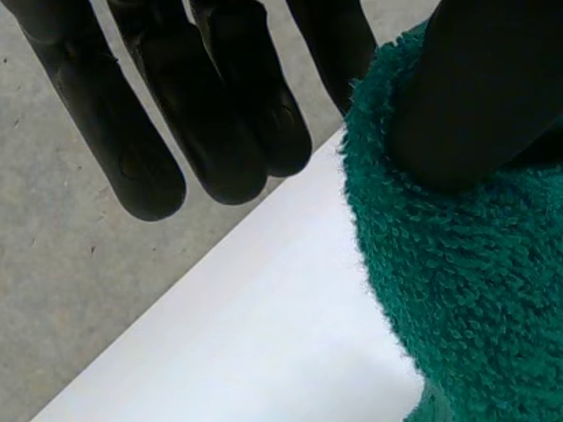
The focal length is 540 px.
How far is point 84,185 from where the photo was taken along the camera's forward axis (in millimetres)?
629

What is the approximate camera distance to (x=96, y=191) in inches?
25.01

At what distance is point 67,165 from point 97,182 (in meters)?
0.038

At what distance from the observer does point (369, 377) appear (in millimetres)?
308

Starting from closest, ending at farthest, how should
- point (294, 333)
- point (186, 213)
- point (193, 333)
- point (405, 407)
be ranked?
point (405, 407) → point (294, 333) → point (193, 333) → point (186, 213)

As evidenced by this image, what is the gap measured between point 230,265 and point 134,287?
5.54 inches

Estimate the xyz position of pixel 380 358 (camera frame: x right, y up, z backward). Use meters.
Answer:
(0.058, -0.087, -0.314)

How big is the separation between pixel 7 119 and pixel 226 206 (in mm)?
271

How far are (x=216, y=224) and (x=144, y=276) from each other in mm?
111

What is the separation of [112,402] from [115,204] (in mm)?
236

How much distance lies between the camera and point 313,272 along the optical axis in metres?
0.455

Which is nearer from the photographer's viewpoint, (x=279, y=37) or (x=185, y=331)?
(x=185, y=331)

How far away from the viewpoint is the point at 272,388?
1.178ft

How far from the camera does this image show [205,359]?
17.79 inches

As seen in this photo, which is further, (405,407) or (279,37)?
(279,37)

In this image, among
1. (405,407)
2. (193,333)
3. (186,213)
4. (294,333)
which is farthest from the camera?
(186,213)

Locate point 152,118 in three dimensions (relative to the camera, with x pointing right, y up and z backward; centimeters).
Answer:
(-15.8, 11.4, -66.0)

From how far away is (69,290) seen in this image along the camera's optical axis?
63.1 cm

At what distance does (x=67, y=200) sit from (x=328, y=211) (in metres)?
0.306

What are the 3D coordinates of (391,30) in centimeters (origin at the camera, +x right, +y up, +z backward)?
(16.2, 26.6, -78.5)

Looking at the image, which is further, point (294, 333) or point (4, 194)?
point (4, 194)

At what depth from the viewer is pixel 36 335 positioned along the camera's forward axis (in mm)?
621

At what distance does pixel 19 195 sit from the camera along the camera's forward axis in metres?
0.603
